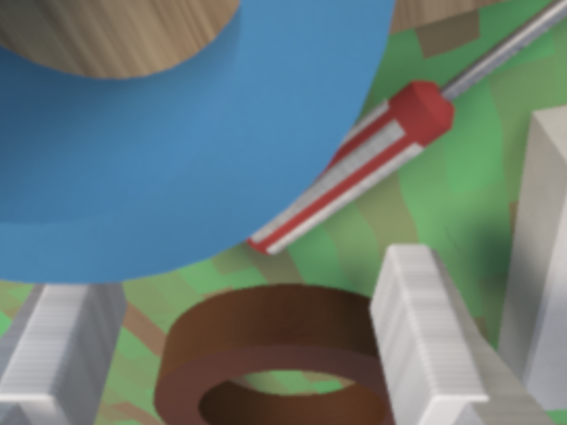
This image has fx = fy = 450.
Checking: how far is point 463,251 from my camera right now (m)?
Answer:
~0.152 metres
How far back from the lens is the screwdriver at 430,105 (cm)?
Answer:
~9.7 centimetres
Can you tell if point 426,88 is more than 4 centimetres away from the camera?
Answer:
Yes
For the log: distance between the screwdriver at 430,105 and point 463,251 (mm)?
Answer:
~72 millimetres
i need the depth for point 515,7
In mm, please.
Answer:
~95 millimetres
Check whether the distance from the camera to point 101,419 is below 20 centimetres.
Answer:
No
